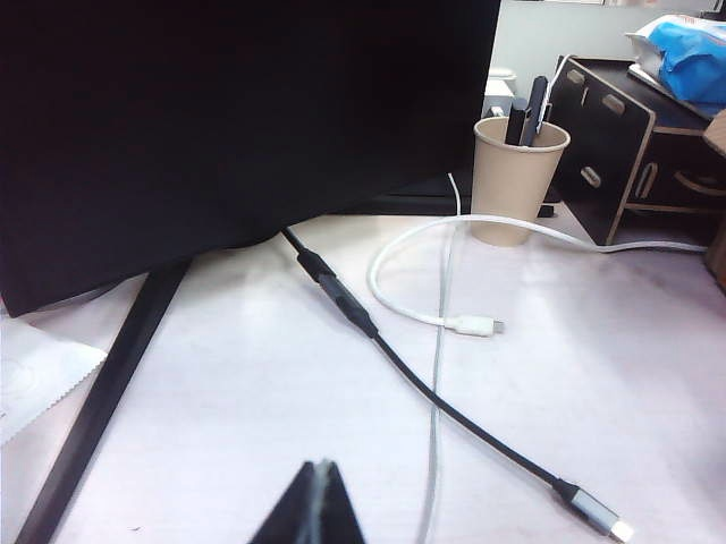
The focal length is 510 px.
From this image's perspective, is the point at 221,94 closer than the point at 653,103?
Yes

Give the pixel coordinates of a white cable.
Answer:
(471, 325)

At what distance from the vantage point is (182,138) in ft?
0.94

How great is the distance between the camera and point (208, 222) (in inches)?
12.90

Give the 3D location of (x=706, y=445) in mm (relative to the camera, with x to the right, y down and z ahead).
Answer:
(181, 94, 281)

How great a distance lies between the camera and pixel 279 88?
30.7 cm

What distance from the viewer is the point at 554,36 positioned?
57.5 centimetres

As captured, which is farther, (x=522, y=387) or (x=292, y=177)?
(x=292, y=177)

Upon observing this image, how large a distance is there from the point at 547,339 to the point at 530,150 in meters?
0.14

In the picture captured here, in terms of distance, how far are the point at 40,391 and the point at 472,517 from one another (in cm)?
24.1

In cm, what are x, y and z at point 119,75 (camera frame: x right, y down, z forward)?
(-12.3, -9.6, 25.1)

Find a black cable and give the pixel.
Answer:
(431, 391)

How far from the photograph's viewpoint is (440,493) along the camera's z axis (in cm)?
25.1

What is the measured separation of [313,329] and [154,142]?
0.489 ft

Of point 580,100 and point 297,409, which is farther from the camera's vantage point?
point 580,100

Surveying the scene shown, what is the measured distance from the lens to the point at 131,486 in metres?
0.25

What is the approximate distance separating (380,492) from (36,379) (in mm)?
204

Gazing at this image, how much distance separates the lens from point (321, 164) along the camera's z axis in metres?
0.36

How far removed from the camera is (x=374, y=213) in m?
0.48
